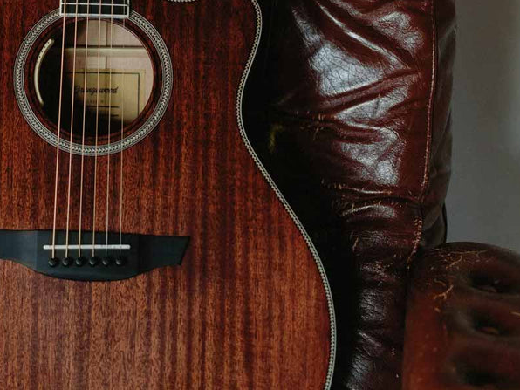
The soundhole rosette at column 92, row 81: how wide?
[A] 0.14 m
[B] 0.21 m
A
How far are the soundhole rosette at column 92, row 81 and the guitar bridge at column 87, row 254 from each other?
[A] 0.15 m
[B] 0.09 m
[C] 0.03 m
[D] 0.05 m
A
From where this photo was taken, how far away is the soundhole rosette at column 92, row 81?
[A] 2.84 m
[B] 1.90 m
B
